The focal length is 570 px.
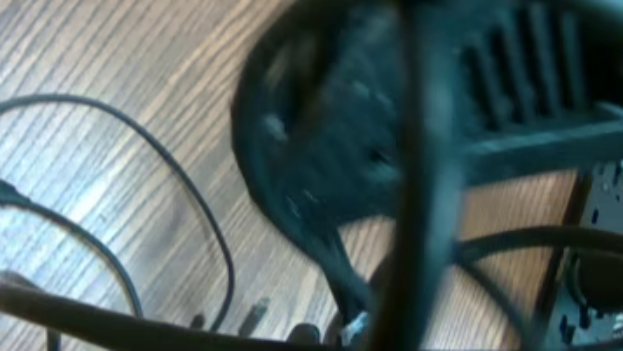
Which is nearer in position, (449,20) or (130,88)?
(449,20)

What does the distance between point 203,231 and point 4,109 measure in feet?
0.496

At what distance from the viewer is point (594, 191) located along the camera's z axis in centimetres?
53.3

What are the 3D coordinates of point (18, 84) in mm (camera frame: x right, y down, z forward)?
(-193, -60, 382)

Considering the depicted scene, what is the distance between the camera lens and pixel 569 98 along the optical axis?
89 millimetres

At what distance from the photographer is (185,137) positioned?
417mm

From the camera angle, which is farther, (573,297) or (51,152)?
(573,297)

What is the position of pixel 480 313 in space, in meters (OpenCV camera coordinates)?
(0.145, 0.117, 0.481)

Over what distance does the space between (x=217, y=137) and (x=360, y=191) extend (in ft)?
1.135

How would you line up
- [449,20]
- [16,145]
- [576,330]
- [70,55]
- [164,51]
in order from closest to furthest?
1. [449,20]
2. [16,145]
3. [70,55]
4. [164,51]
5. [576,330]

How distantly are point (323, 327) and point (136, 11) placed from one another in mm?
272

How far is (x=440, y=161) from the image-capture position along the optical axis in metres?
0.065

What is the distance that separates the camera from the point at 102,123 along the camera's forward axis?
1.302 ft

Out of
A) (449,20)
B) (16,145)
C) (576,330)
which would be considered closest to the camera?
(449,20)

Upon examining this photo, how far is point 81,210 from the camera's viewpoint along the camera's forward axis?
379 millimetres

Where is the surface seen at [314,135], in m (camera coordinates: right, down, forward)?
(0.001, -0.006, 0.083)

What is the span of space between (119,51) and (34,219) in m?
0.130

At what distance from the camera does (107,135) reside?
1.299ft

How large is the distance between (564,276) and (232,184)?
299 millimetres

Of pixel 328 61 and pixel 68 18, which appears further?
pixel 68 18

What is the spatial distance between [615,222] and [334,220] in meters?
0.530

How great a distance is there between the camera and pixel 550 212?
1.766 feet

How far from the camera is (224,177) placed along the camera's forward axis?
421 millimetres
